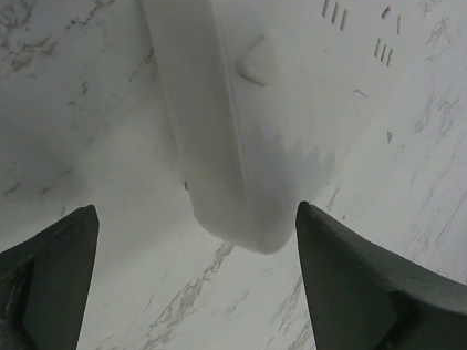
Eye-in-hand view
Operator question: is the white power strip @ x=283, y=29 to the gripper's left in this view? Yes or no?
no
In the direction the fingers point, how far is the white power strip ahead of the jaws in cm? Use a full sentence.
The fingertips would come level with the white power strip after a forward move of 3.4 cm.
